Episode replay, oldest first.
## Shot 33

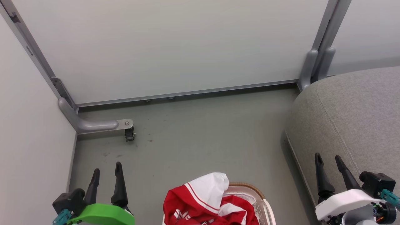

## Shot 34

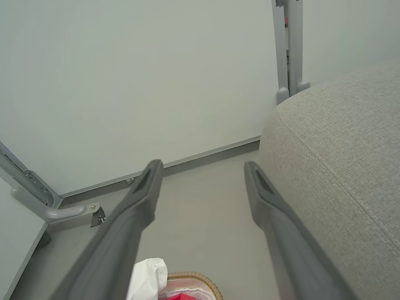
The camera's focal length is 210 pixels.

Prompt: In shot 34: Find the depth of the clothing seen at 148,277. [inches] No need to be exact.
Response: about 15 inches

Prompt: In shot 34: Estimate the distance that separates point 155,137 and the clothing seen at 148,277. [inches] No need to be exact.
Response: about 18 inches

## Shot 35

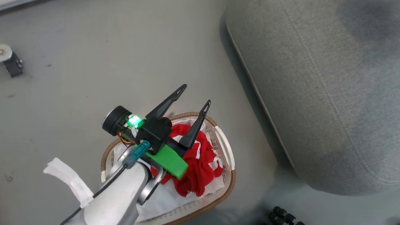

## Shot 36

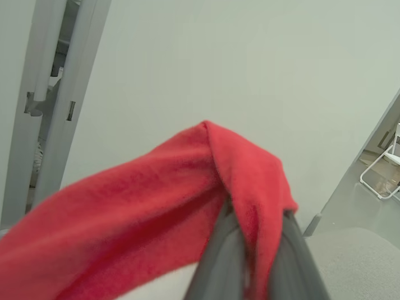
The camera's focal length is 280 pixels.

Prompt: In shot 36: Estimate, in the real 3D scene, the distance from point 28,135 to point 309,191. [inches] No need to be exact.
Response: about 34 inches

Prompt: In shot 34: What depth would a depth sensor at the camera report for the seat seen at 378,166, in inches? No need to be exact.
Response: about 9 inches

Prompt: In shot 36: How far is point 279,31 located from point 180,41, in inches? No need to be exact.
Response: about 9 inches

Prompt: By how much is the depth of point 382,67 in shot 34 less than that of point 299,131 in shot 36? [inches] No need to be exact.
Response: 17 inches

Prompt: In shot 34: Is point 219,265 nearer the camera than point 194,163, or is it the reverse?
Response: point 219,265

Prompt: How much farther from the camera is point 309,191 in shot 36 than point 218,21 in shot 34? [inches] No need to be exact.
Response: 17 inches

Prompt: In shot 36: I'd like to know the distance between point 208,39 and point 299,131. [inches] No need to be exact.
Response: about 16 inches

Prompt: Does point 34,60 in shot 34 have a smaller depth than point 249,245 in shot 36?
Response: nope

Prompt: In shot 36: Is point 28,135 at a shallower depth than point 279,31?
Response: yep

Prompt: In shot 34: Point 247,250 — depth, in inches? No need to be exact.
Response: about 21 inches

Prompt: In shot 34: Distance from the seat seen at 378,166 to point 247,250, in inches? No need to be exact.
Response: about 16 inches

